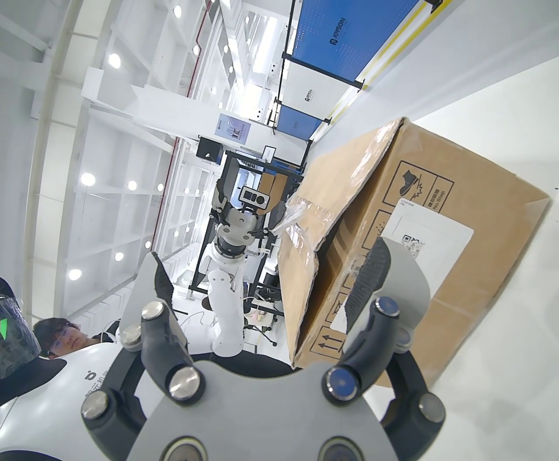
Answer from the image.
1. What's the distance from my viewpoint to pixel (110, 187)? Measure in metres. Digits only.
3.851
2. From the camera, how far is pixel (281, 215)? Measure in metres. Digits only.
0.363
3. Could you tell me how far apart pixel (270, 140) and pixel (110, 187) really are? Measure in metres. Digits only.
3.140
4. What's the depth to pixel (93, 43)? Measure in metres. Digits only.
2.672
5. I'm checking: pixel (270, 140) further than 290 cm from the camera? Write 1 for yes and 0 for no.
1
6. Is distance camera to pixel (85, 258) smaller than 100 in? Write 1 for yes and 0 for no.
0
